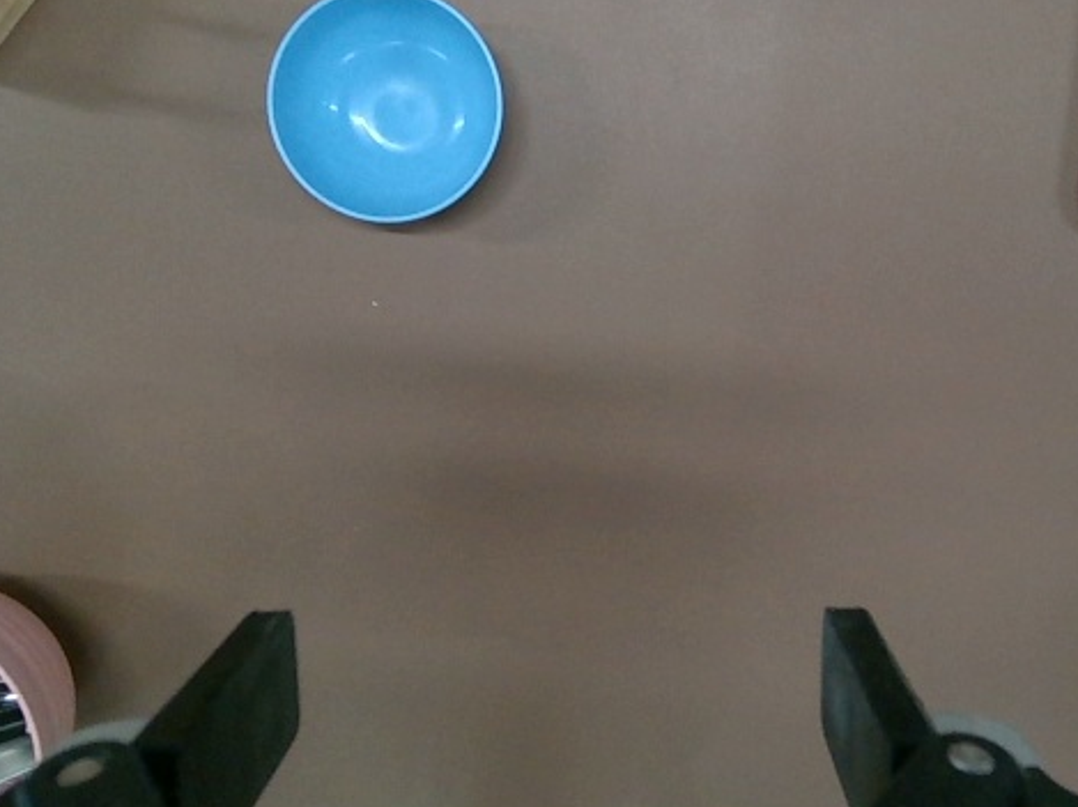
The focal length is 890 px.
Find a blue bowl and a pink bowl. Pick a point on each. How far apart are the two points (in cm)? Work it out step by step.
Blue bowl: pixel (385, 79), depth ≈ 54.1 cm
Pink bowl: pixel (5, 635), depth ≈ 52.2 cm
Difference across the image ≈ 39.9 cm
Depth difference = 54.1 - 52.2 = 1.9 cm
Total distance = sqrt(difference across the image^2 + depth difference^2) = sqrt(39.9^2 + 1.9^2) = 39.9 cm
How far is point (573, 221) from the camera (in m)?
0.57
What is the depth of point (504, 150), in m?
0.56
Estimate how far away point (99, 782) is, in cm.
10.1
